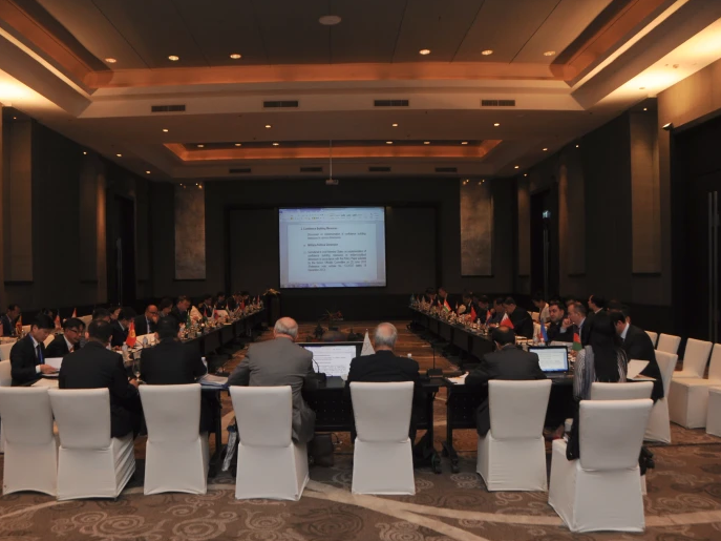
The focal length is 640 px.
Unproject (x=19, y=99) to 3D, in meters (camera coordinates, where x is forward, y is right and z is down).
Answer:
(8.87, -4.79, -2.40)

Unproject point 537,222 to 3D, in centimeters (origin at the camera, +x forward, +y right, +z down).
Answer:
(1576, 434, -118)

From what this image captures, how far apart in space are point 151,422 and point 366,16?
5.75 m

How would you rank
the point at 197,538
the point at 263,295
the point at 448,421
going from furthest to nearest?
the point at 263,295
the point at 448,421
the point at 197,538

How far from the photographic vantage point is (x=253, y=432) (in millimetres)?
3911

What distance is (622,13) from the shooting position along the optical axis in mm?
8065

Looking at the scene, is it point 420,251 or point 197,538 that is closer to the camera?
point 197,538

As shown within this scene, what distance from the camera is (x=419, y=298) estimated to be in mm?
15351

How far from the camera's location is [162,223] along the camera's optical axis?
56.2 feet

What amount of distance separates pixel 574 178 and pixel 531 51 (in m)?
3.92

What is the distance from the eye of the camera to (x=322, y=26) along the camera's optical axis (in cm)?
810

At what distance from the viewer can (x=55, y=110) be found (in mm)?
9433

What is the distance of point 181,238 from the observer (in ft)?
55.8

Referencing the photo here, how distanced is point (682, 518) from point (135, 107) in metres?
8.88

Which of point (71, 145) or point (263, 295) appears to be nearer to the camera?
point (71, 145)

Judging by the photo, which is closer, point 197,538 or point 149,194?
point 197,538

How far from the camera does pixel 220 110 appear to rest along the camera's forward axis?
9663 mm

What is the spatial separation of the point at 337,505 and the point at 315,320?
13.3 meters

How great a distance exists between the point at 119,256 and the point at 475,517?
12835mm

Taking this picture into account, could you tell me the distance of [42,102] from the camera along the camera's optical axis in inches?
355

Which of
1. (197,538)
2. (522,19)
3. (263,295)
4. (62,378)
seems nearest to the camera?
(197,538)

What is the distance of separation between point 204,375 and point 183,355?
0.31m

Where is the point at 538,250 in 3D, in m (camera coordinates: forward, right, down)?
(15.84, 4.39, -0.49)
